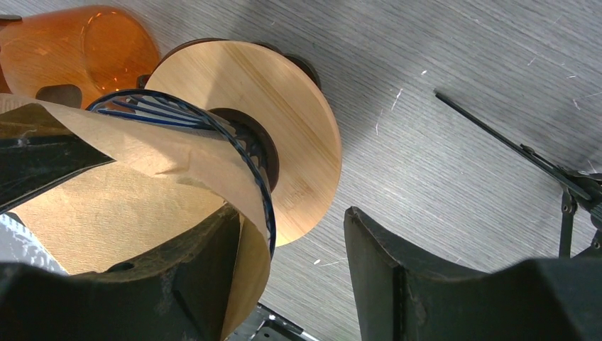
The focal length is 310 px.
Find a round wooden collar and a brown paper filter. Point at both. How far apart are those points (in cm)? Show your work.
Round wooden collar: at (222, 74), depth: about 15.1 cm
Brown paper filter: at (138, 199), depth: about 12.4 cm
Gap across the image: about 6.6 cm
Depth gap = 15.1 - 12.4 = 2.7 cm
Distance = sqrt(gap across the image^2 + depth gap^2) = sqrt(6.6^2 + 2.7^2) = 7.1 cm
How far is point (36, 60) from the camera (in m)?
0.182
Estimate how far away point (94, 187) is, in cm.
11.7
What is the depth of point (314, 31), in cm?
21.9
